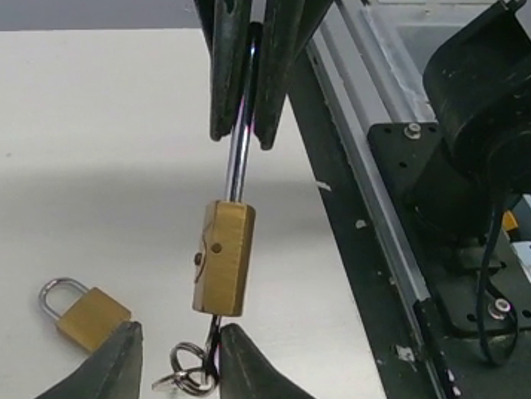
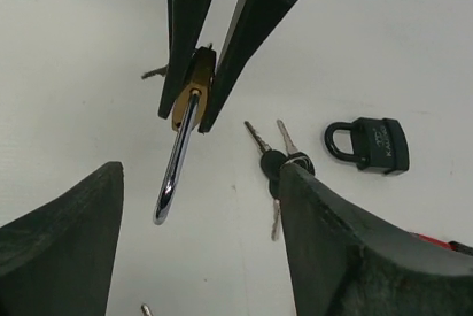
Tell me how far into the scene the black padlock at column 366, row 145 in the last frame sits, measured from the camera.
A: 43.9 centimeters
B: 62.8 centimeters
A

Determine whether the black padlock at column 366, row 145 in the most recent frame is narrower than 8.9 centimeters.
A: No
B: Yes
B

